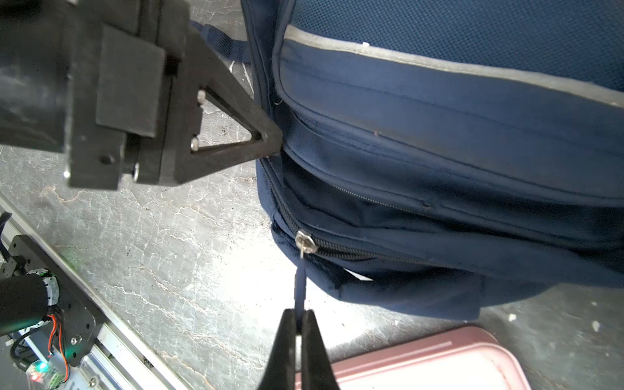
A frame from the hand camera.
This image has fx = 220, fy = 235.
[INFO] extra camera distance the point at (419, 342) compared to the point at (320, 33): 3.1cm
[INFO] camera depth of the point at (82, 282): 29.7cm
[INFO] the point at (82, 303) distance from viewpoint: 28.2cm
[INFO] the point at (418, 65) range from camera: 13.1cm
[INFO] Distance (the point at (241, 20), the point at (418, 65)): 22.2cm
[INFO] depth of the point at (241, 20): 25.7cm
